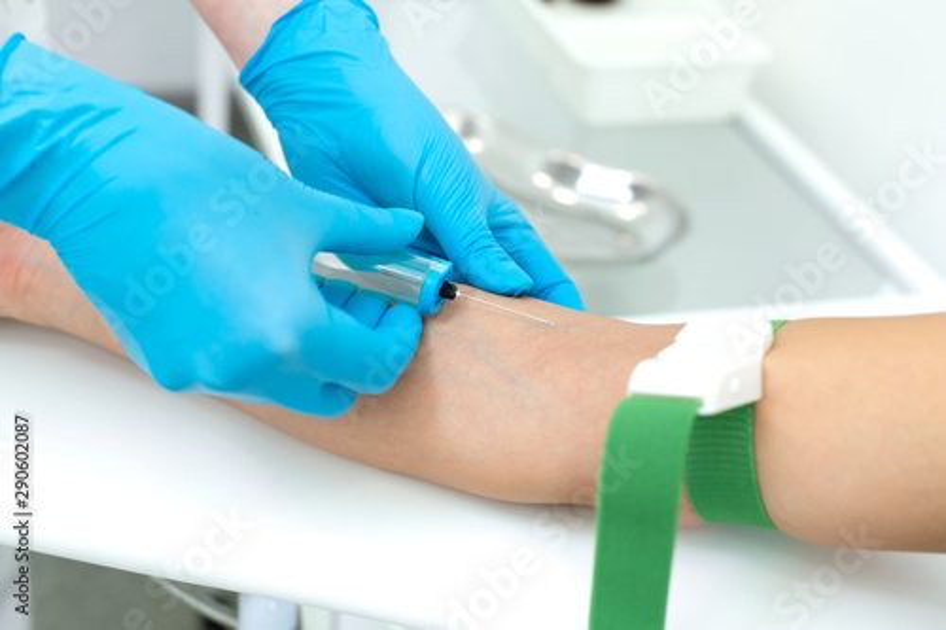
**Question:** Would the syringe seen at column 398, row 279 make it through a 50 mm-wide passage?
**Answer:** yes

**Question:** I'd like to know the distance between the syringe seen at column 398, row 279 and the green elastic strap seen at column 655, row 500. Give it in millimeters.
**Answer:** 146

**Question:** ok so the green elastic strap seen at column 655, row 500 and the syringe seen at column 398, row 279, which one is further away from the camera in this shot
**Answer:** syringe

